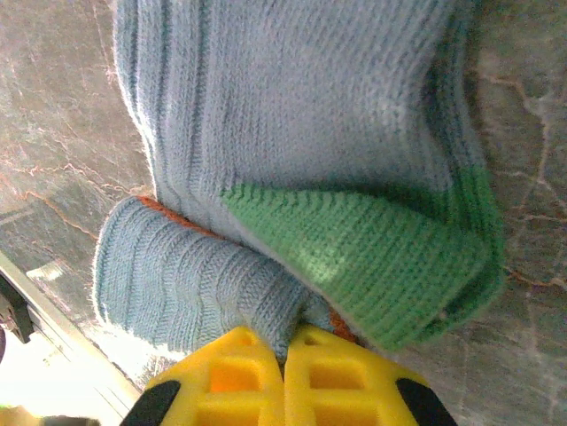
Report the depth value at the spot at [466, 244]. Use centimetres.
6.1
Let me know the depth of the spot at [513, 167]. Use centimetres.
6.1
Say the depth of the spot at [198, 221]. Use centimetres.
9.9
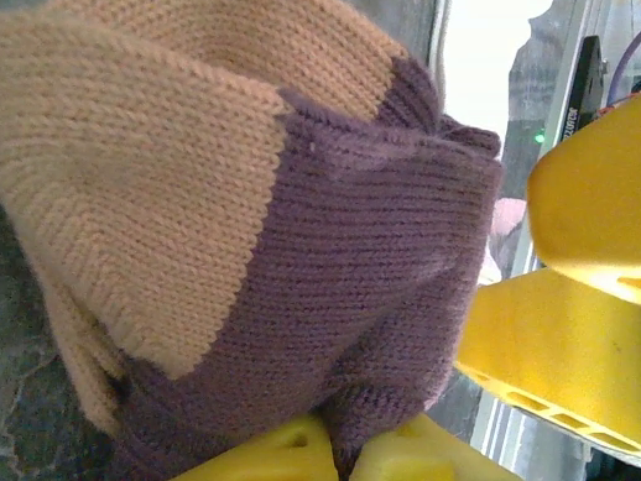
Report the depth value at the spot at [321, 268]. Use centimetres.
6.3
Let me know the depth of the spot at [196, 466]. Use centimetres.
7.6
Say the depth of the spot at [547, 330]. Use centimetres.
12.3
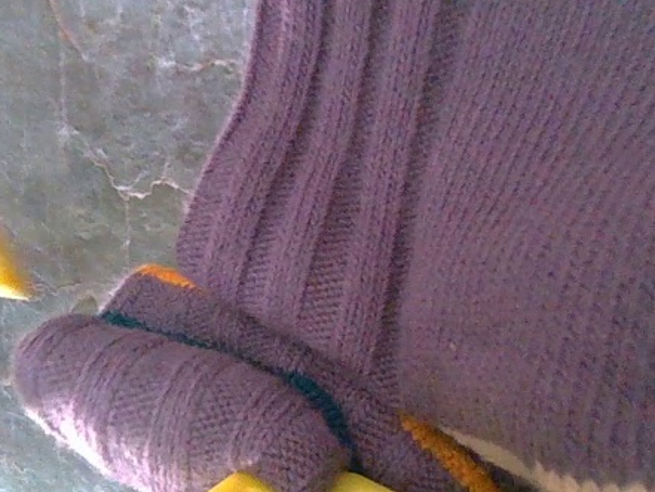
Report the depth value at the spot at [456, 78]. Use centimetres.
8.7
Let me know the depth of the spot at [602, 216]. Use centimetres.
7.4
Say the depth of the spot at [45, 24]. Use centimetres.
14.7
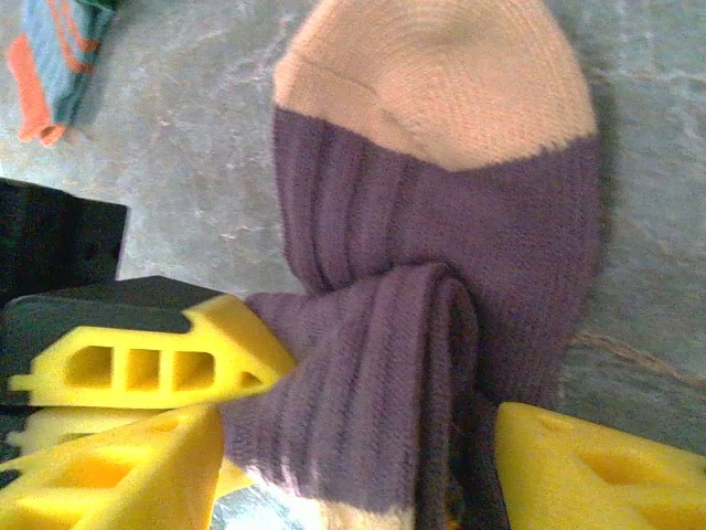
Report the depth value at the spot at [380, 77]. Use centimetres.
9.9
Let me know the depth of the spot at [2, 222]. Use centimetres.
11.9
Say the depth of the spot at [659, 104]. Use centimetres.
7.9
